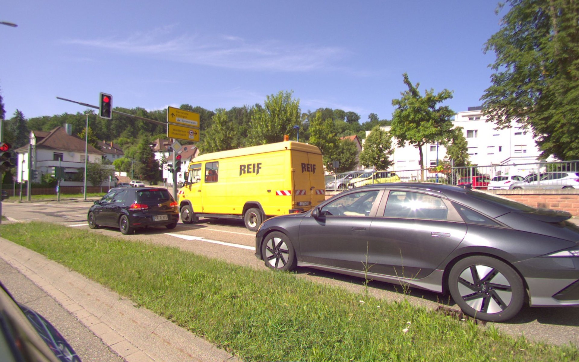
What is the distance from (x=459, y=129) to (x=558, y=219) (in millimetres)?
14626

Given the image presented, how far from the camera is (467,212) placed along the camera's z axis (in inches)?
135

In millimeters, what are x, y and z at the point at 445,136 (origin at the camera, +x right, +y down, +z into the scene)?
(8568, -2277, 16096)

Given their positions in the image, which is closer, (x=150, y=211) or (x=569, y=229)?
(x=569, y=229)

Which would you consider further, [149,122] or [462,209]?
[149,122]

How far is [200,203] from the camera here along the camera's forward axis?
37.3 ft

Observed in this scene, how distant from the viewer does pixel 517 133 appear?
4650 cm

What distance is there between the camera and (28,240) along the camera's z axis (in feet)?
25.0

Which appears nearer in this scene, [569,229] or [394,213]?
[569,229]

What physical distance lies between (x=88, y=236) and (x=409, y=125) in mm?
14640

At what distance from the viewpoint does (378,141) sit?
1526 inches

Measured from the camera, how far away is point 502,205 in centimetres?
330

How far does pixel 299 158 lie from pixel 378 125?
112 feet

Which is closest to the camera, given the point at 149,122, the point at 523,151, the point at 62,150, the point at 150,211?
the point at 150,211

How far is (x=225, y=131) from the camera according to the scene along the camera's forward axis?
32.2m

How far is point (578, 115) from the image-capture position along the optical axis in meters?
19.9

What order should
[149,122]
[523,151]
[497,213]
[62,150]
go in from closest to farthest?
[497,213] → [149,122] → [523,151] → [62,150]

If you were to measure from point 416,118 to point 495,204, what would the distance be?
1387cm

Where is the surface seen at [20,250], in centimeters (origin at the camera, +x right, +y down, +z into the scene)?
(-591, 152, 672)

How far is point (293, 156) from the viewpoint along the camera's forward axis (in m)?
9.00

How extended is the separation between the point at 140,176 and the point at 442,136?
254 ft

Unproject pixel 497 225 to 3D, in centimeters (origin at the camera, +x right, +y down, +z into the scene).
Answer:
(230, 48, 325)

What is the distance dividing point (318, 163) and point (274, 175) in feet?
5.65
